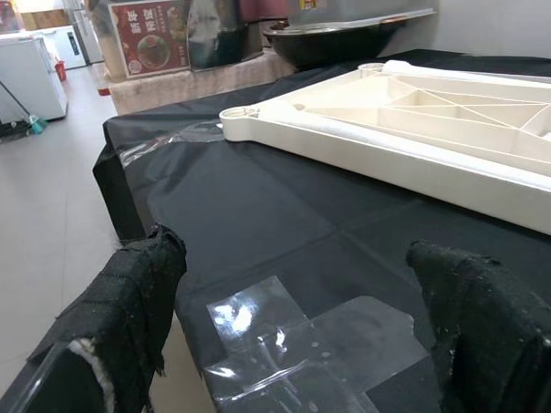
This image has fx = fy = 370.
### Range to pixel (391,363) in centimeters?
20.3

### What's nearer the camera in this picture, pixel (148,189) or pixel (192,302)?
pixel (192,302)

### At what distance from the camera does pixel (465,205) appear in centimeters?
31.5

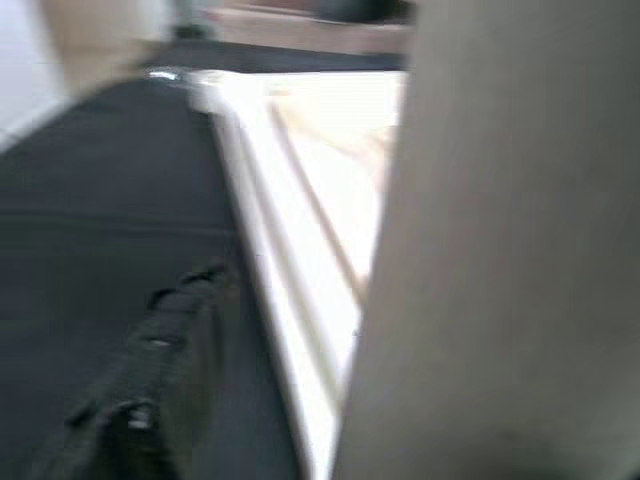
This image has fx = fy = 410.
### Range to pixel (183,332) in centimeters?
7.2

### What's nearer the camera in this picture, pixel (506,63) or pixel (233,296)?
pixel (506,63)

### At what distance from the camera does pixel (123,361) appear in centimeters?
6.5

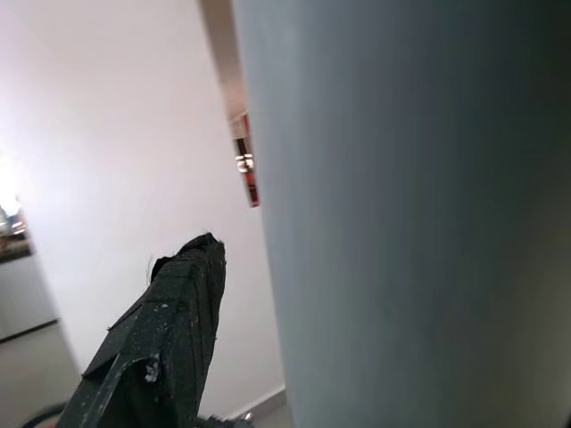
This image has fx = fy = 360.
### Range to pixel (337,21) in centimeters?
6.4

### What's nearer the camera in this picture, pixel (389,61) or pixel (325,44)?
pixel (389,61)

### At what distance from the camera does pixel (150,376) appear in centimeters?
6.2

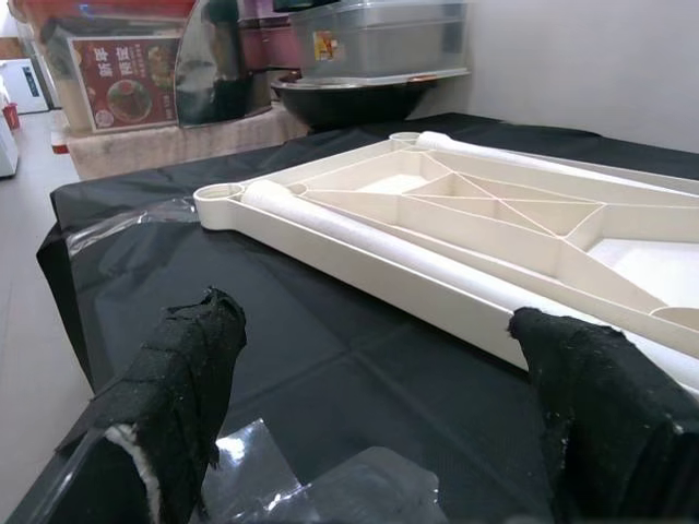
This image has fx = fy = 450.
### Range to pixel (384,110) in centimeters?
85.7

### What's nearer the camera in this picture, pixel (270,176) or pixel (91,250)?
pixel (91,250)

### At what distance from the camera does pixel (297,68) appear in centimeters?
100.8

